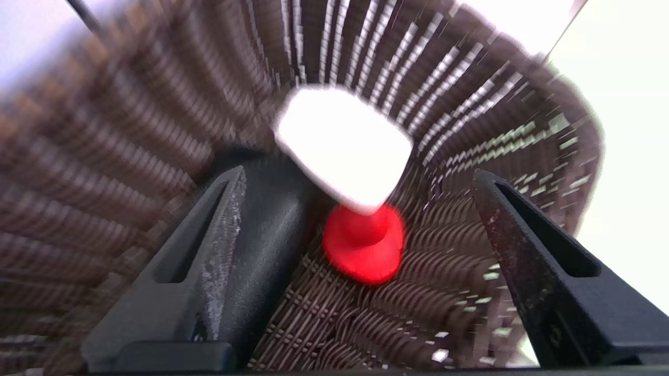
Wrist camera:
Prompt: How far does the camera sit from the point at column 460, row 55?
Response: 16.3 centimetres

Prompt: Compute the depth of the point at column 478, row 125 in camera coordinates.
Response: 18.1 centimetres

Prompt: Is the point at column 180, row 91 less than 30 centimetres away from where the picture was taken?
Response: yes

